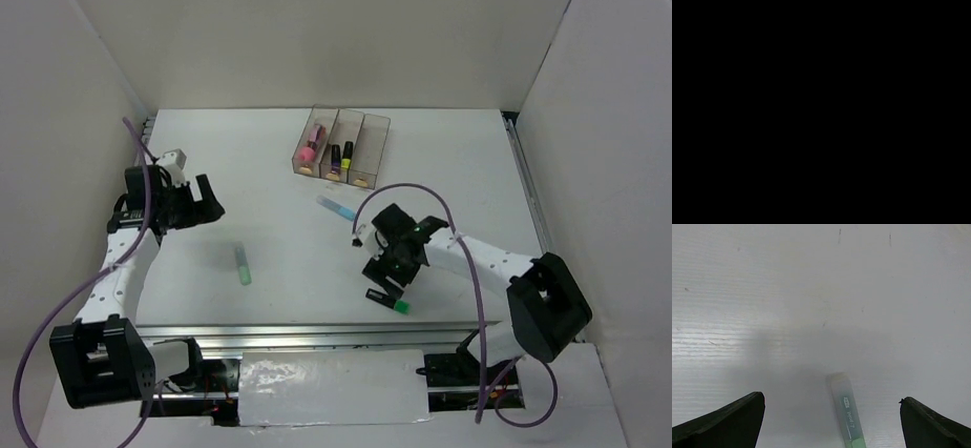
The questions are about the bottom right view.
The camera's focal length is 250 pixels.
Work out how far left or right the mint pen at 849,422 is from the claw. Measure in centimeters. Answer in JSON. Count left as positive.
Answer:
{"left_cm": -1.5}
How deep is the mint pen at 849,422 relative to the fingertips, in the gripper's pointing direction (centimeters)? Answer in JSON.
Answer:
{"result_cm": 5.9}
